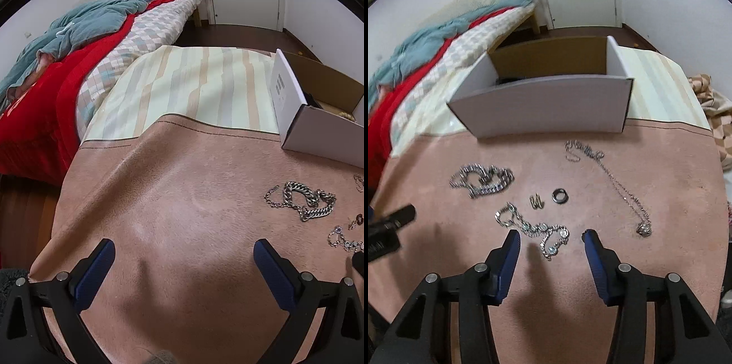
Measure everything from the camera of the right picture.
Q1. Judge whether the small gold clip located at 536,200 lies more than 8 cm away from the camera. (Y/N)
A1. Y

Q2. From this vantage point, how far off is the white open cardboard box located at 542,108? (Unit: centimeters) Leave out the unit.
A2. 15.7

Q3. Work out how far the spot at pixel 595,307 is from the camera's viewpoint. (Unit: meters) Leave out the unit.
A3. 0.110

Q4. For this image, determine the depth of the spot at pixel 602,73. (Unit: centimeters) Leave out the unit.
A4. 21.3

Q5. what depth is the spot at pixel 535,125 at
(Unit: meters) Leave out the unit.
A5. 0.181

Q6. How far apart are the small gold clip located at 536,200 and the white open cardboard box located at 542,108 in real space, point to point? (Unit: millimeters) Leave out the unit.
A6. 89

